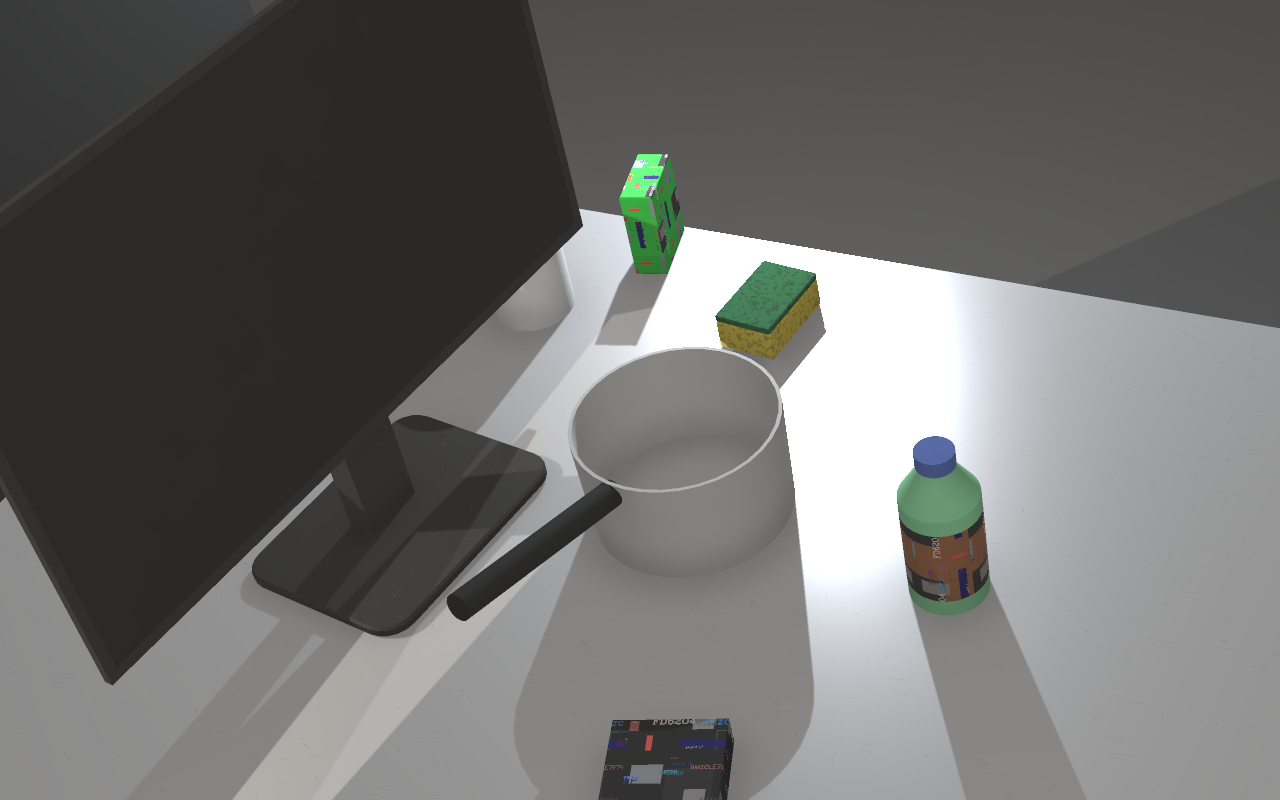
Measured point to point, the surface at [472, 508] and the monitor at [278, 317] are 0.26 m apart.
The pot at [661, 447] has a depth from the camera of 1.65 m.
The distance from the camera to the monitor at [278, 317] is 1.45 m.
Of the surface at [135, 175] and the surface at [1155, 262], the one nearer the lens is the surface at [135, 175].
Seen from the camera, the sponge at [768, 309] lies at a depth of 1.71 m.
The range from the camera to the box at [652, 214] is 1.79 m.
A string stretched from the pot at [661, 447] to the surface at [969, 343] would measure 0.28 m.
